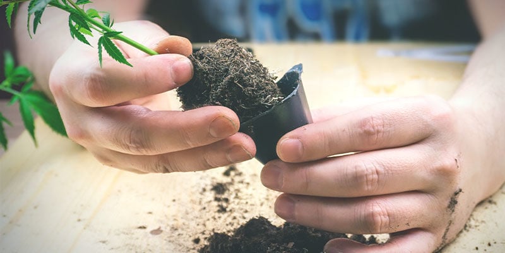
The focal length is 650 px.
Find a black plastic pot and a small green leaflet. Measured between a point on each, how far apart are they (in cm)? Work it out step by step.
Black plastic pot: at (279, 117), depth ≈ 28.5 cm
Small green leaflet: at (27, 118), depth ≈ 35.6 cm
Offset across the image ≈ 13.6 cm
Depth offset = 35.6 - 28.5 = 7.1 cm
Total distance = sqrt(offset across the image^2 + depth offset^2) = sqrt(13.6^2 + 7.1^2) = 15.3 cm
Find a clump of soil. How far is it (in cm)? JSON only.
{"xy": [230, 81], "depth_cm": 28.1}
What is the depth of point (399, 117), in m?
0.29
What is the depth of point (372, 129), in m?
0.29
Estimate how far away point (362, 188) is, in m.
0.29
